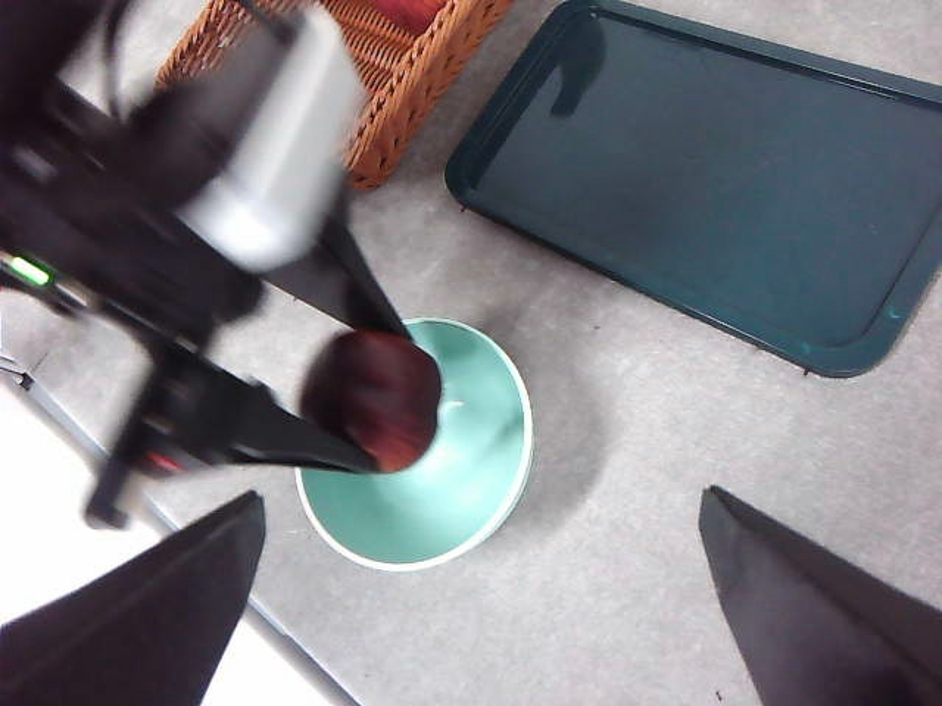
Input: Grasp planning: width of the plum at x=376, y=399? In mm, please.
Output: About 53 mm, judging by the image.
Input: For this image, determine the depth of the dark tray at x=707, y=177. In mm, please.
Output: 366 mm or so.
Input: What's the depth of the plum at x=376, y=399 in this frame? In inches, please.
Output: The depth is 9.4 in.
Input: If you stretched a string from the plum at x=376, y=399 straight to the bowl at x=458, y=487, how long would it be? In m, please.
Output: 0.127 m or so.
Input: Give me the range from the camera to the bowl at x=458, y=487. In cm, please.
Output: It's about 35.0 cm away.
